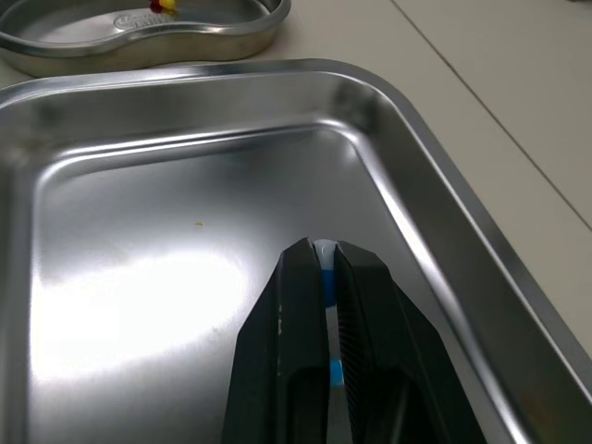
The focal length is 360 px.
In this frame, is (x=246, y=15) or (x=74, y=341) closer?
(x=74, y=341)

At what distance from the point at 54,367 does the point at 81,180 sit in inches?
3.18

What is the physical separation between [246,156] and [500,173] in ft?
0.484

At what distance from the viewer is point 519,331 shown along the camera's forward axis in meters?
0.140

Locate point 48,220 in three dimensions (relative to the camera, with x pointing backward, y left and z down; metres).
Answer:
(-0.148, 0.102, -0.001)

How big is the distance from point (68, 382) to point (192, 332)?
0.138 feet

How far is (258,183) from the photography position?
0.177m

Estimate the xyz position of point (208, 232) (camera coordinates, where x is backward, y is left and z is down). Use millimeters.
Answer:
(-158, 38, 4)

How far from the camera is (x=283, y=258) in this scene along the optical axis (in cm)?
8.5

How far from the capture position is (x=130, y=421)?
4.57 inches

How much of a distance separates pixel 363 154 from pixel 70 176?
145 millimetres

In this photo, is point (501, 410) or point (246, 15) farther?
point (246, 15)

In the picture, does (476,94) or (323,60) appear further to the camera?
(476,94)

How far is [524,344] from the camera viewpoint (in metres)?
0.138

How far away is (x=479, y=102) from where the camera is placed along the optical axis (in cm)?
24.6

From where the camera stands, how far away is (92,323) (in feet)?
0.426

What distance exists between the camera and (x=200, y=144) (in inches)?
7.26

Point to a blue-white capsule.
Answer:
(325, 278)
